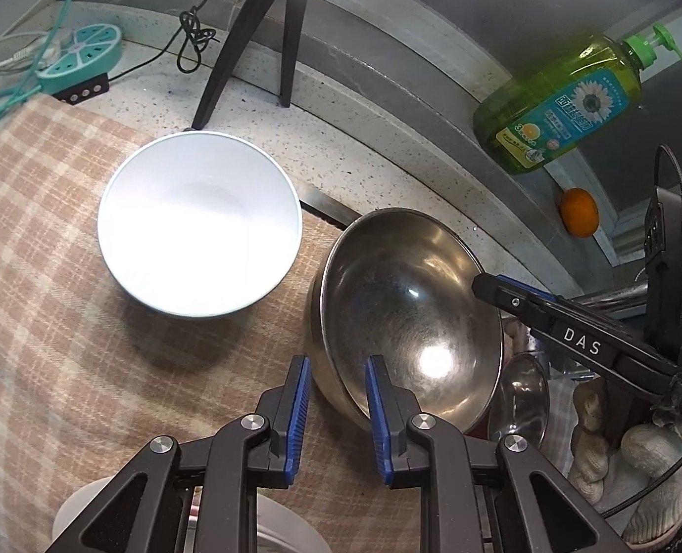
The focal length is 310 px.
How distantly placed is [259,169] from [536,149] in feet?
0.932

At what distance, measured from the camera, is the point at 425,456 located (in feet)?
0.208

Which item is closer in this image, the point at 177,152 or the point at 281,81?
the point at 177,152

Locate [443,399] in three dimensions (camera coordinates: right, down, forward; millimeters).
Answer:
(63, 75, 170)

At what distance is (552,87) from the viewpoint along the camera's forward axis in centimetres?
19.4

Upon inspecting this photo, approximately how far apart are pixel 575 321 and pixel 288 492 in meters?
0.198

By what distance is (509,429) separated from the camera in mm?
236

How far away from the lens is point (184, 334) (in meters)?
0.169

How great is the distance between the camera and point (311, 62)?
0.849 feet

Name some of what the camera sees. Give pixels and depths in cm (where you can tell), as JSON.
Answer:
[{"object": "beige checked cloth", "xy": [47, 303]}, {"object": "white ceramic bowl", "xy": [196, 224], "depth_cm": 14.0}, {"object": "large round stainless-steel bowl", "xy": [409, 313]}, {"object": "small steel bowl", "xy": [517, 402], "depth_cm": 24.4}]

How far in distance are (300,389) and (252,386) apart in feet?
0.330

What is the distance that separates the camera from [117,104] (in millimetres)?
209

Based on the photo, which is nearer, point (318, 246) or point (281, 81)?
point (318, 246)

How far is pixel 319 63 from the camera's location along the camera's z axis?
0.259m

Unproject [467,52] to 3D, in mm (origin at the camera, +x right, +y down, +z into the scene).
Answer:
(162, -289, 286)

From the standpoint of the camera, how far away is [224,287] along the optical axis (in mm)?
134

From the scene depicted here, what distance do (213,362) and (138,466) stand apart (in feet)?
0.418

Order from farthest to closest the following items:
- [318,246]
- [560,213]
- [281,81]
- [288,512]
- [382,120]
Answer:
[560,213], [382,120], [281,81], [318,246], [288,512]
